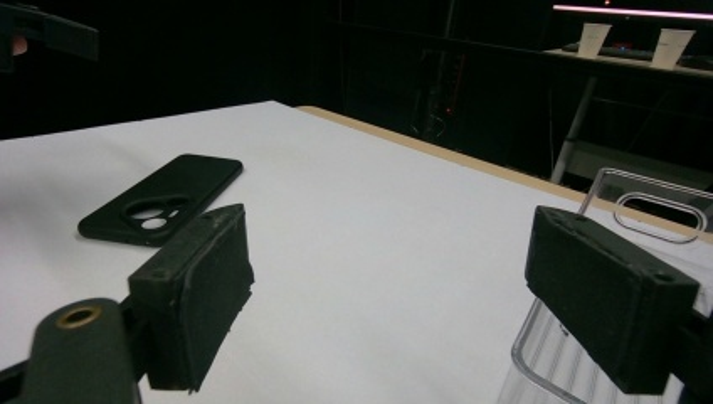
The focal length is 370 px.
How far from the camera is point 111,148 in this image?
1.452ft

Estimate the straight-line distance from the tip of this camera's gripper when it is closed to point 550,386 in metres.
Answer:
0.079

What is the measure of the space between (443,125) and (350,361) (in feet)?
6.683

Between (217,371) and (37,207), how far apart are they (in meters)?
0.254

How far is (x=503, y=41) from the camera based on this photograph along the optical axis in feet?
5.290

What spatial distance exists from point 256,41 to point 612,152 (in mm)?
1398

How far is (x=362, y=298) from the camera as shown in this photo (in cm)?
25.4

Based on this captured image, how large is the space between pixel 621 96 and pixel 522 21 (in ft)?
1.655

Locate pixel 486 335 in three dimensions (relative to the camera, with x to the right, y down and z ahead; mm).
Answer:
(84, 86, 233)

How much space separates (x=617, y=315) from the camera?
2.53 inches

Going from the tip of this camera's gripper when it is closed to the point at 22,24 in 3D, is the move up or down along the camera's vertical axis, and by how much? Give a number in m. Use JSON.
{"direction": "up", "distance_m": 0.140}

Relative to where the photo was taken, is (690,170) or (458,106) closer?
(690,170)

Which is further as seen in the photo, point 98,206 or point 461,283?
point 98,206

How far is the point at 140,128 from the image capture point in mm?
512

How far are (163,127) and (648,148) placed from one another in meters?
1.767

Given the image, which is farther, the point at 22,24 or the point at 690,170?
the point at 690,170

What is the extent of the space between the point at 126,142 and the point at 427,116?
1.729 meters

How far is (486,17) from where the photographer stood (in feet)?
5.649

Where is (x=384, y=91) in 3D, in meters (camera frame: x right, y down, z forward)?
(0.133, -0.516, 1.727)

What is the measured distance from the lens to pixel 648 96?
1424 millimetres

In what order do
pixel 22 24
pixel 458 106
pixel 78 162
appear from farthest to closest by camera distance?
pixel 458 106
pixel 78 162
pixel 22 24

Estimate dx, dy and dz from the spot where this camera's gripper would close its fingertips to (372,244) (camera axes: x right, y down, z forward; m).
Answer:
(0.005, 0.031, 0.199)

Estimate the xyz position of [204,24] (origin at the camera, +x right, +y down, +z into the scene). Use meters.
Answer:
(-0.395, -0.460, 0.945)

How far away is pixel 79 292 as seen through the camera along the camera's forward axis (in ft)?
0.780

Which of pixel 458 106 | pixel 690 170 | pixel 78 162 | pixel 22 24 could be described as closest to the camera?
pixel 22 24

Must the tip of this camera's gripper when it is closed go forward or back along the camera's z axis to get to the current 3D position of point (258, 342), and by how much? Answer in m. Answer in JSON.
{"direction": "forward", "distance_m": 0.102}

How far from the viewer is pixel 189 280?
63 mm
